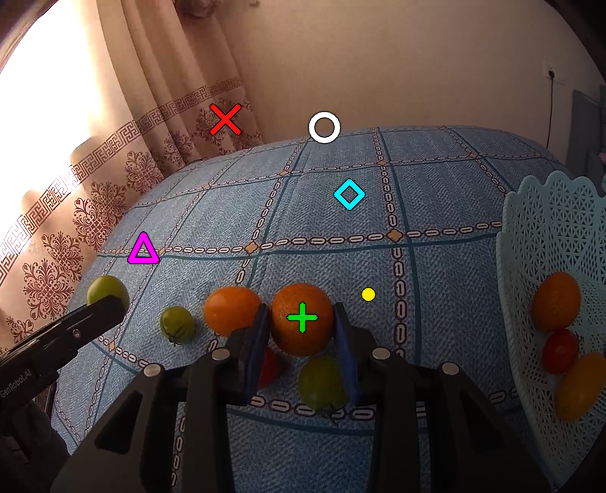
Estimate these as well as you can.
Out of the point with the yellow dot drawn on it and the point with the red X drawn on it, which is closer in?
The point with the yellow dot drawn on it.

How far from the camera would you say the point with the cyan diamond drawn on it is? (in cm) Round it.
23 centimetres.

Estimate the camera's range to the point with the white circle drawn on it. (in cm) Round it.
96 centimetres.

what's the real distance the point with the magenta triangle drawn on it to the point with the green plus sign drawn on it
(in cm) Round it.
28 centimetres.

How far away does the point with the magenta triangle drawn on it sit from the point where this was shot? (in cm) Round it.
27 centimetres.

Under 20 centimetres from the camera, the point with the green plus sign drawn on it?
Yep.

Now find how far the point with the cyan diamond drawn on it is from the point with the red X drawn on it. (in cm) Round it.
91 centimetres.

